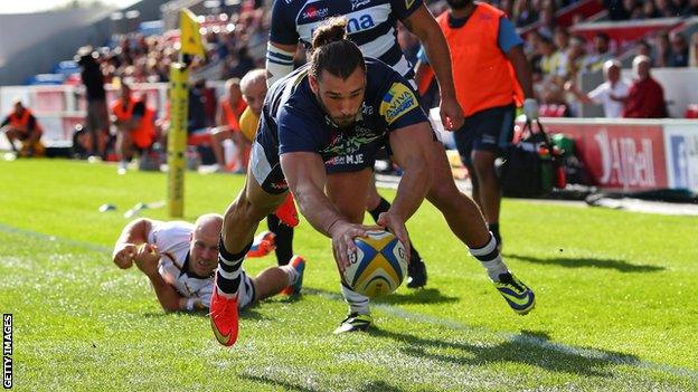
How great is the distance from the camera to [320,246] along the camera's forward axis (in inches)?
462

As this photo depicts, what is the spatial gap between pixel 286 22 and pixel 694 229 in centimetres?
578

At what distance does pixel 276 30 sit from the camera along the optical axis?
26.6 feet

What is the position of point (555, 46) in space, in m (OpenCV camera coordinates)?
(3.15, -2.29, 21.77)

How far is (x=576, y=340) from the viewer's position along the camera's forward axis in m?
6.94

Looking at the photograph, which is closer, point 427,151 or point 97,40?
point 427,151

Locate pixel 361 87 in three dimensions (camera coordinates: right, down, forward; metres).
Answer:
(0.05, -0.44, 5.83)

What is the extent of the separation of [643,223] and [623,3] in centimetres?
1026

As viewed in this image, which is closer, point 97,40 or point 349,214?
point 349,214

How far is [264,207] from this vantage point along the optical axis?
21.3ft

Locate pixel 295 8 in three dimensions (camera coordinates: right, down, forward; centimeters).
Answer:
(-30, -105, 794)

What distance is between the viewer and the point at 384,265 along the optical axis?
18.1ft

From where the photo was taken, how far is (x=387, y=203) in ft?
29.0

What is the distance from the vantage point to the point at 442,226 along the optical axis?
13.3 metres

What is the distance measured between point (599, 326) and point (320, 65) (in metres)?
2.38

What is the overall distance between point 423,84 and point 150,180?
11515 millimetres

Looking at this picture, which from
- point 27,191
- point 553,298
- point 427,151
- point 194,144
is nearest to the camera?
point 427,151

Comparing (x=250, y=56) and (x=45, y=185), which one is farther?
(x=250, y=56)

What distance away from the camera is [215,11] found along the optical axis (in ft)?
127

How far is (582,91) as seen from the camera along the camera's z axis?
1983 cm

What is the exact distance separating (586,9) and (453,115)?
17590 mm

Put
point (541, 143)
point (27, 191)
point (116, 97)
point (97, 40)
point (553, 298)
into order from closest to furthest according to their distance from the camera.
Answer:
point (553, 298) < point (541, 143) < point (27, 191) < point (116, 97) < point (97, 40)

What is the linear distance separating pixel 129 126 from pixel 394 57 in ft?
61.0
